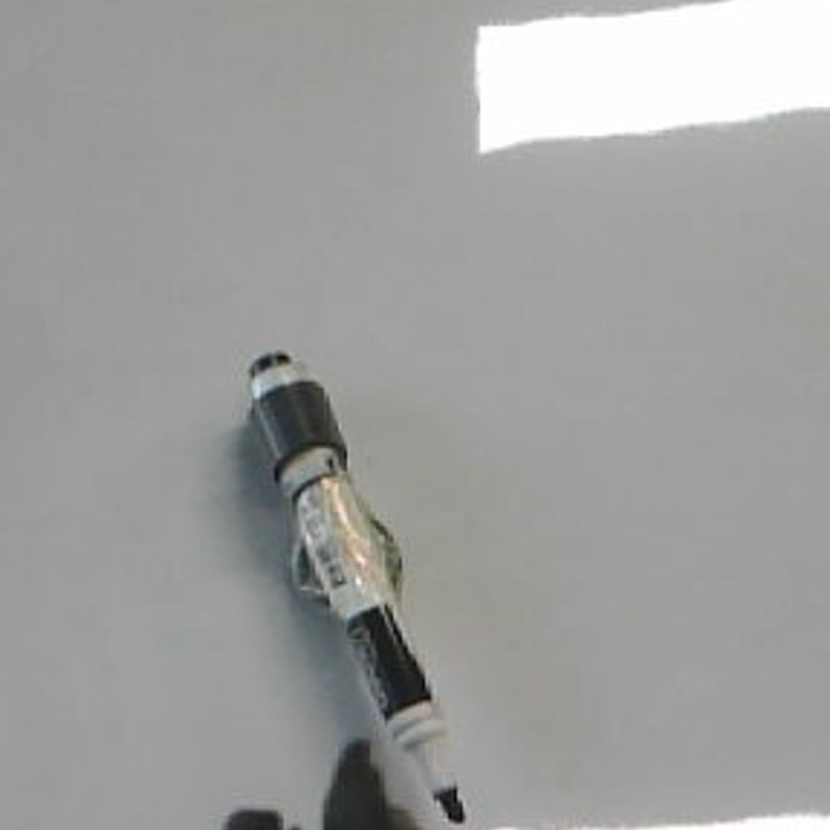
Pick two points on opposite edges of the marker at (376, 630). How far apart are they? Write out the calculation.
Physical size ≈ 13.7 cm
Opposite edges: (253, 363), (464, 820)
Size in pixels = √((464 - 253)² + (820 - 363)²) = 503 px
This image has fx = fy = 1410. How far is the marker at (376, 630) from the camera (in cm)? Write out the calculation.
Distance from the camera = focal length · physical size / size in pixels = 1410 · 13.7 / 503 = 38.4 cm
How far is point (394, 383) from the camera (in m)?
0.41
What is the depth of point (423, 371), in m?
0.41
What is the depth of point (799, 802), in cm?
37.6
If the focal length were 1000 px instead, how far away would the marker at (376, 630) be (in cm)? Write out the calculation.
Distance from the camera = focal length · physical size / size in pixels = 1000 · 13.7 / 503 = 27.2 cm
